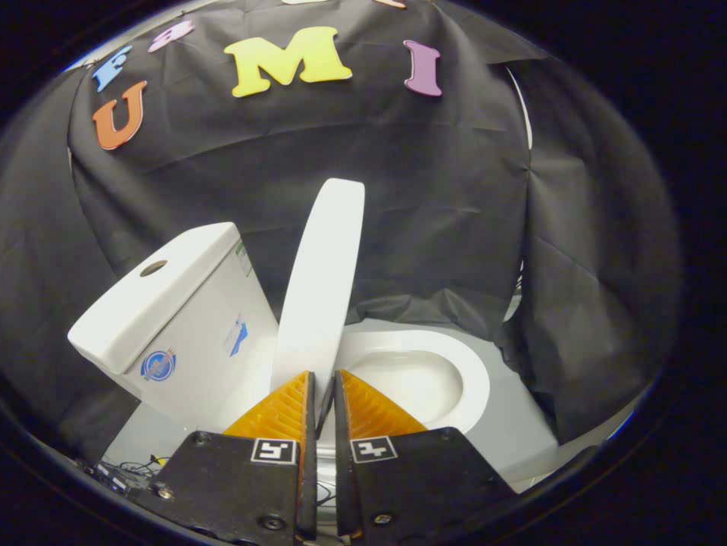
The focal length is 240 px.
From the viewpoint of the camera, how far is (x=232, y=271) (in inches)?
15.39

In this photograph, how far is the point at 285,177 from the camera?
768 mm

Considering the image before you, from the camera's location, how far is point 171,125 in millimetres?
492

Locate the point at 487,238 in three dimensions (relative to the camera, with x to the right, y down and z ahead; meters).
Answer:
(0.528, -0.164, 0.923)

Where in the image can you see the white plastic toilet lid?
(320, 280)

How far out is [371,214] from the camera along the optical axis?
3.029ft

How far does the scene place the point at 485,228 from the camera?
2.960ft

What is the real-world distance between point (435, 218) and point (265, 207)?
663mm

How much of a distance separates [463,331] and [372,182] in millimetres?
886

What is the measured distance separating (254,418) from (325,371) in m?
0.059

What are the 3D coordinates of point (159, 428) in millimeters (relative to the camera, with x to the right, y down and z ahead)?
(-763, 725, 486)

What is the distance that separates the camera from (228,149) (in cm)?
64.3

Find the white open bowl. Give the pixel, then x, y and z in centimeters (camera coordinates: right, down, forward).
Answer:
(438,379), at (20.0, 30.2, 54.2)

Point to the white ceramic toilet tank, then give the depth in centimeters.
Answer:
(173, 318), 21.9 centimeters

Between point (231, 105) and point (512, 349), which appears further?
point (512, 349)

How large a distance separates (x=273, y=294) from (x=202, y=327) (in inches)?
34.19

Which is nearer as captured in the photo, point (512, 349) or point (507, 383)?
point (507, 383)

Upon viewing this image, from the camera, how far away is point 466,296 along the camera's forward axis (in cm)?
112.9

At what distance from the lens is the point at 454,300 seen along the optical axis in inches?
45.46

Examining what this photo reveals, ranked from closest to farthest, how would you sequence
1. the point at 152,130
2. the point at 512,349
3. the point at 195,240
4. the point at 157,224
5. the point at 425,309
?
the point at 195,240 → the point at 152,130 → the point at 157,224 → the point at 512,349 → the point at 425,309
